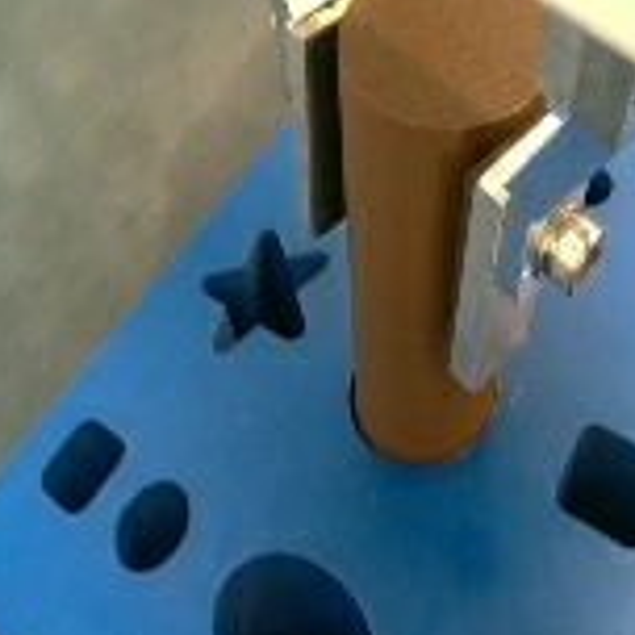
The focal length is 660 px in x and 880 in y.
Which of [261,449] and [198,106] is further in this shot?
[198,106]

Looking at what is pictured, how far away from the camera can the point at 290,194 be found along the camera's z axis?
0.840 feet

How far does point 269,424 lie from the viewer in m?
0.20

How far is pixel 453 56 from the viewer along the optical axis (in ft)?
0.45

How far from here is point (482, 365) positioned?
5.72 inches

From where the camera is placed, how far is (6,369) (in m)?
0.28

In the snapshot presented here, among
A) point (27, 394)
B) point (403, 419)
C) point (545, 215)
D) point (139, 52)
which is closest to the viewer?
point (545, 215)

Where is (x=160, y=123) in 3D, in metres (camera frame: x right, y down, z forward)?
(-0.073, -0.068, 0.322)

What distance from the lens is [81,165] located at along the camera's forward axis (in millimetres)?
301

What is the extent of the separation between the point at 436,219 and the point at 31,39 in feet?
0.76

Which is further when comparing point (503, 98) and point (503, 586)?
point (503, 586)

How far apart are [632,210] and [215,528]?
15.2 centimetres

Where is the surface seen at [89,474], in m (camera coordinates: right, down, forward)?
(-0.076, 0.039, 0.220)

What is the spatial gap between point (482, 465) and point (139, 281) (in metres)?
0.19

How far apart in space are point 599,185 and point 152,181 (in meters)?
0.20

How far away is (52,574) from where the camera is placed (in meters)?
0.19

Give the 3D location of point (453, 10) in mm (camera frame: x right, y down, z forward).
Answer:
(29, -49, 143)

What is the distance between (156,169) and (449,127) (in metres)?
0.22

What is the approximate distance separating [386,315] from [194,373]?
8.1cm

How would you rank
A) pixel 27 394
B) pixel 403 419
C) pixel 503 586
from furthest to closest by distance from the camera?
pixel 27 394
pixel 403 419
pixel 503 586

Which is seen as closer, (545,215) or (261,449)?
(545,215)

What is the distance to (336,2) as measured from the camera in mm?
152

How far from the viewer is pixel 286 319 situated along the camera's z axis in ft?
0.87
